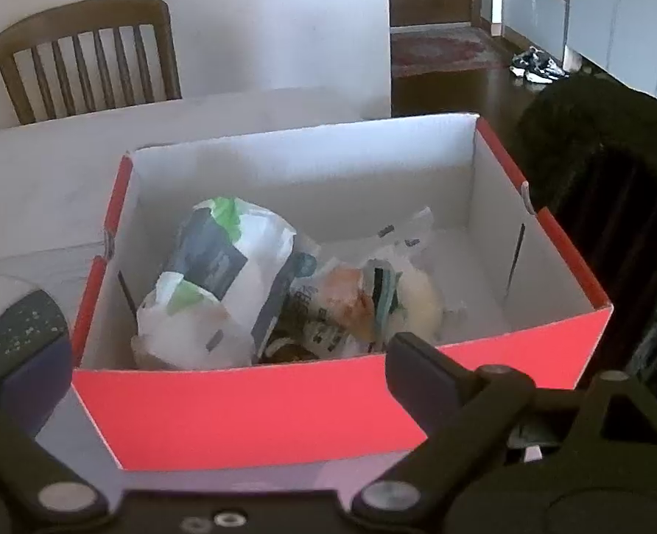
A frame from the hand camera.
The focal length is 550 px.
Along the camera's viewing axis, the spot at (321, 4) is 112.1cm out.
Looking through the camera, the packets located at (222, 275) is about 26.3cm away.
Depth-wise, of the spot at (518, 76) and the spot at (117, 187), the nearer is the spot at (117, 187).
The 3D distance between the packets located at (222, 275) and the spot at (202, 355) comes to 4.0cm.
